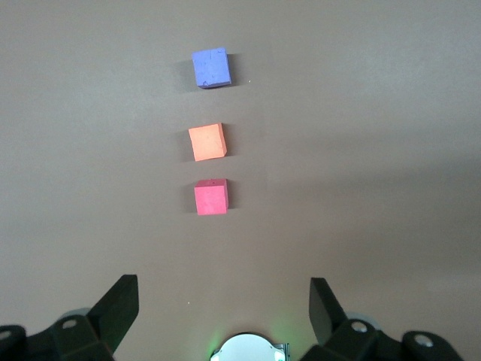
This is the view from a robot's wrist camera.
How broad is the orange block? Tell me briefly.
Maybe 6.2 cm.
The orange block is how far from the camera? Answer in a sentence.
That's 55.8 cm.
